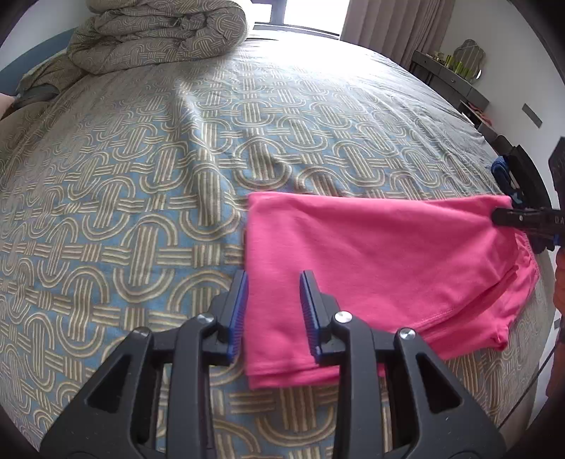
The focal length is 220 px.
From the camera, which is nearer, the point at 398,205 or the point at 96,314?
the point at 96,314

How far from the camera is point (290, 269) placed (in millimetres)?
159

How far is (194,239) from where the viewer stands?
7.23 inches

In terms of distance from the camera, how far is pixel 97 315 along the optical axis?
0.425ft

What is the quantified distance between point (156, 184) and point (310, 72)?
1.505 feet

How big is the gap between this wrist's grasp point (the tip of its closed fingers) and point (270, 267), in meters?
0.028

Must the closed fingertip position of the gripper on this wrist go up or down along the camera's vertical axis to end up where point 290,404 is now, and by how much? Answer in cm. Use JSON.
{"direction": "down", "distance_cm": 9.6}

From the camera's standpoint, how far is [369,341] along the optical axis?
0.201 feet

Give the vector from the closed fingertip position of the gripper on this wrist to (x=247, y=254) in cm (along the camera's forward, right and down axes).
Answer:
(3.8, -2.0, -0.9)

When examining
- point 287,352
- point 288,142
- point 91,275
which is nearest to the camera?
point 287,352

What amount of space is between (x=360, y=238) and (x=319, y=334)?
0.118 m

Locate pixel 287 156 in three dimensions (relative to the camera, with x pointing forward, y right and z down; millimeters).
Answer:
(252, 17, -78)

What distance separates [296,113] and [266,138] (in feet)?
0.281

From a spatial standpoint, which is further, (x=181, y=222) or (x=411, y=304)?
(x=181, y=222)

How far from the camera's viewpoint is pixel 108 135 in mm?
257

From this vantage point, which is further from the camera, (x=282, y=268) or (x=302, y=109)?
(x=302, y=109)

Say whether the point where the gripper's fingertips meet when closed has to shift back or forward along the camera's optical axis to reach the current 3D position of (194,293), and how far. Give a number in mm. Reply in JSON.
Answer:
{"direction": "forward", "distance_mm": 26}

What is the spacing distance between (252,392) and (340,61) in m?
0.858

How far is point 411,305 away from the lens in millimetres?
141

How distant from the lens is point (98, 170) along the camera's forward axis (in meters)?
0.217

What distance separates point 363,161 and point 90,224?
13.40 inches

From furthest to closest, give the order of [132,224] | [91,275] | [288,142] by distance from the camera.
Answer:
[288,142] > [132,224] > [91,275]

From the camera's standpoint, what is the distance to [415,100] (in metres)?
0.478

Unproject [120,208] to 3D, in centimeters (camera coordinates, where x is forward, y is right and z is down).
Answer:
(19.2, -16.4, -1.4)

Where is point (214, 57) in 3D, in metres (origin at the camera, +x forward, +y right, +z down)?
(0.477, -0.168, -0.473)

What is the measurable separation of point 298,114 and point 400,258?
0.844 ft

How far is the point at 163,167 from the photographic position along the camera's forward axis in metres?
0.231
